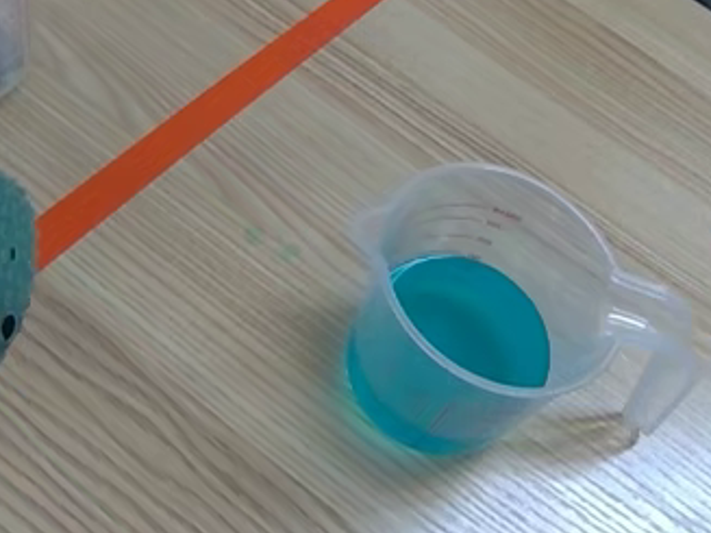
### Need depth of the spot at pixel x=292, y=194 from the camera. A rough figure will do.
Around 40 cm.

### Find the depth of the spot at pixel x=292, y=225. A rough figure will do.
Around 39 cm.

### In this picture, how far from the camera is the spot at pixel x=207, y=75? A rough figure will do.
Around 43 cm.

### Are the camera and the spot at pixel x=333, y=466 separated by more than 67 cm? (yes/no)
No.

